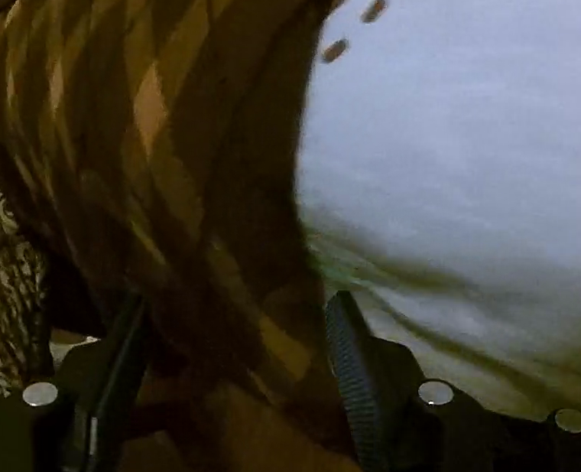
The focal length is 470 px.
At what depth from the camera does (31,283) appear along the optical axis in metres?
0.37

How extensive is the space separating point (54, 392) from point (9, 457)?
0.73 inches

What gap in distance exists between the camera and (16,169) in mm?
304

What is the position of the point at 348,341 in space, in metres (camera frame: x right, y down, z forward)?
(0.013, 0.023, 0.102)

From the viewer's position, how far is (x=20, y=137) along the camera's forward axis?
0.884 feet

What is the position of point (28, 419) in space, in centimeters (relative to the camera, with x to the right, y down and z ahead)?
(-4.2, 3.2, 6.6)

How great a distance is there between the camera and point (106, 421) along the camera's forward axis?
0.07 meters

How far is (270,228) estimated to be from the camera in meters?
0.15

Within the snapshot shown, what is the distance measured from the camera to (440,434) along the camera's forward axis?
0.232 ft

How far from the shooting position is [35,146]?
0.25m

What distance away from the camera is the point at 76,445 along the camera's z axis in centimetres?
6.7

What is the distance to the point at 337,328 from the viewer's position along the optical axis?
0.365ft

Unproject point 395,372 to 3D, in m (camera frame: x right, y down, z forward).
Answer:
(0.021, 0.027, 0.090)
